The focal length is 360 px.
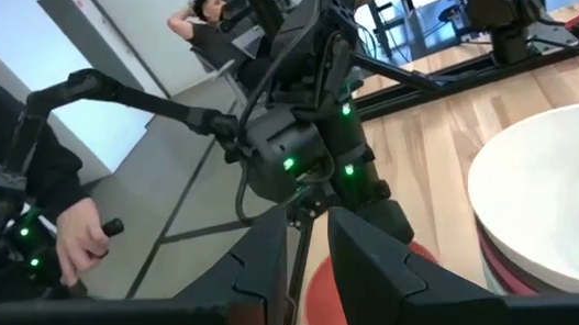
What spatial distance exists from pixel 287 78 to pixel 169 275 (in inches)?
80.35

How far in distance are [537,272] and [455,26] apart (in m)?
2.691

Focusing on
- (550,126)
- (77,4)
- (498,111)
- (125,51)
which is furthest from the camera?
(125,51)

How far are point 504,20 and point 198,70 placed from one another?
4.575 meters

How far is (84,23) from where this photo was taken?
4.062 m

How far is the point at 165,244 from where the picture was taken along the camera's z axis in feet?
7.790

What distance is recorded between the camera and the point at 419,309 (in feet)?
0.186

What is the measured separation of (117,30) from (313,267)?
4922 mm

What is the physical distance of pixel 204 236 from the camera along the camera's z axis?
7.285ft

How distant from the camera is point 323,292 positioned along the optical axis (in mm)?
412

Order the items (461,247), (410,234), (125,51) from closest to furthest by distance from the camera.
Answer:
(410,234) → (461,247) → (125,51)

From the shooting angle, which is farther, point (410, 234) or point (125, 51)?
point (125, 51)

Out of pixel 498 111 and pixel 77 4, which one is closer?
pixel 498 111

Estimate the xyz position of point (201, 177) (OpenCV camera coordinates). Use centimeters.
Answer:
(-71.4, 11.9, 288.8)

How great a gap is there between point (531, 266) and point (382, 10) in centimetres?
301.8

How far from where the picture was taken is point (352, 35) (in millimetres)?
313

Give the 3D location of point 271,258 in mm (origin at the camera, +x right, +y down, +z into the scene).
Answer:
(-4, 19, 72)

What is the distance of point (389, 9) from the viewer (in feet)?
9.372

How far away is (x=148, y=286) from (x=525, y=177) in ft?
7.292

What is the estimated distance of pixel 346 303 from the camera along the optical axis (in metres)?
0.091

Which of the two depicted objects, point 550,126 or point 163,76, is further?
point 163,76

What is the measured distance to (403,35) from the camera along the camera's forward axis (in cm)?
275.5

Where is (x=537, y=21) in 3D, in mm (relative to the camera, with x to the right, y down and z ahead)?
(428, -244, 620)
